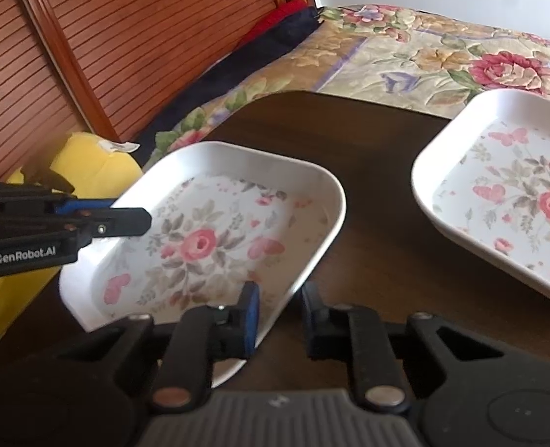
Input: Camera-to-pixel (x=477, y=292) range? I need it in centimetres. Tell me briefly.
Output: Looks like 14.7 centimeters.
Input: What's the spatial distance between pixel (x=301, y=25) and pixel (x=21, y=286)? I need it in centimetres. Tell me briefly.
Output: 94.7 centimeters
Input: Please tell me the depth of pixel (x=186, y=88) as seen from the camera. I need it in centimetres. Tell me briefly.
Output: Estimated at 78.1 centimeters.
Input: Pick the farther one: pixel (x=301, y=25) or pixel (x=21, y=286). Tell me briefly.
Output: Pixel (x=301, y=25), by depth.
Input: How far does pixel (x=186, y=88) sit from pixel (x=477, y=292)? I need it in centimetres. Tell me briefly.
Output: That's roughly 78.0 centimeters.
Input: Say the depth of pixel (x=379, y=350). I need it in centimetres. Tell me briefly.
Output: That's 7.2 centimeters.
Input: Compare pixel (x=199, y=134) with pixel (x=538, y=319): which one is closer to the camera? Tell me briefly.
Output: It's pixel (x=538, y=319).
